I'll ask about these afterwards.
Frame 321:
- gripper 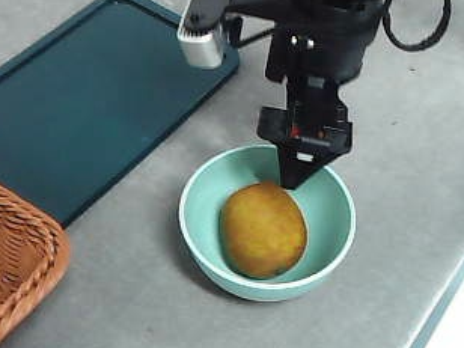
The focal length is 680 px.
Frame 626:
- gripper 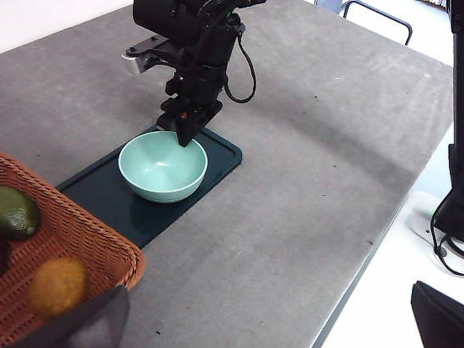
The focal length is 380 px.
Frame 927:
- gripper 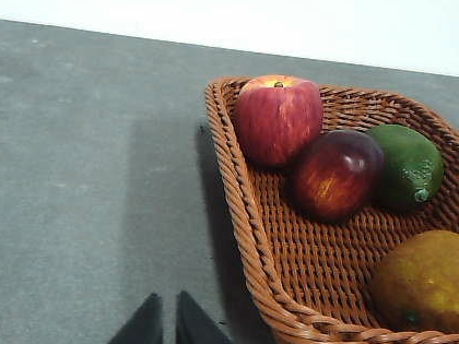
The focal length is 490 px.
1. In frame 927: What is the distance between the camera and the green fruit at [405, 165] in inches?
Depth: 13.8 inches.
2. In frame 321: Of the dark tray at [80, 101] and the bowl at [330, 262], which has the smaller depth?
The bowl sits closer.
